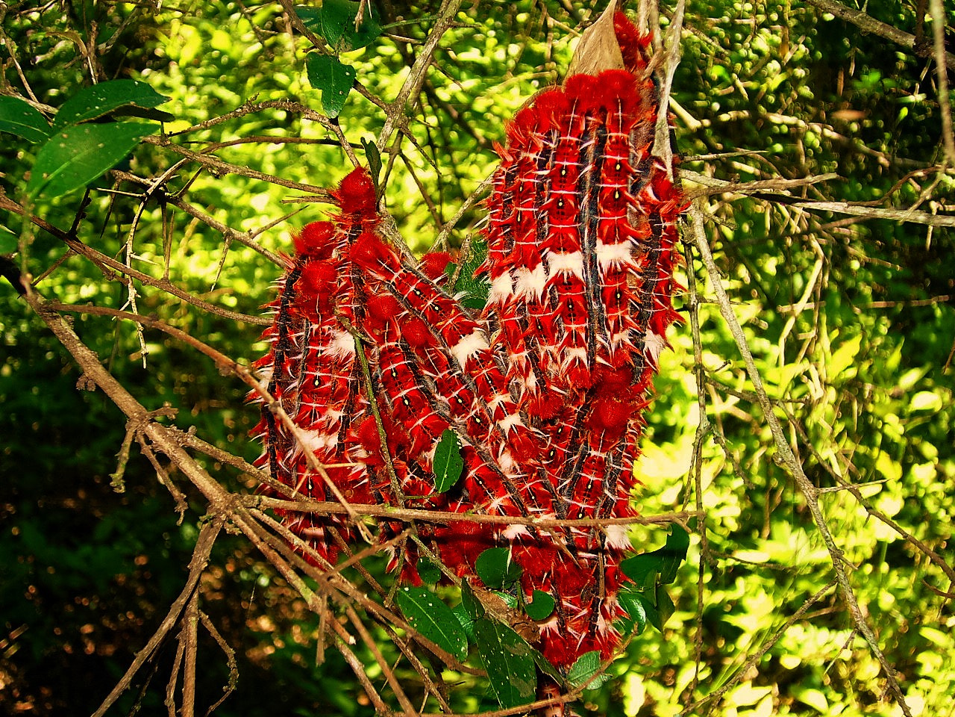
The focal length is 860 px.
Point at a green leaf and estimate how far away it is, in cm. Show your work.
Location: (82, 155)
Endpoints: (27, 184), (153, 125)
Apparent span = sqrt((153 - 27)^2 + (184 - 125)^2) = 139 px
Physical span: about 2.8 cm
Distance from the camera = focal length * physical span / apparent span = 860 * 2.8 / 139 = 17.3 cm
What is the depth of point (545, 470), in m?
0.217
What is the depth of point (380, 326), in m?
0.214
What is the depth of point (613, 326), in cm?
20.6
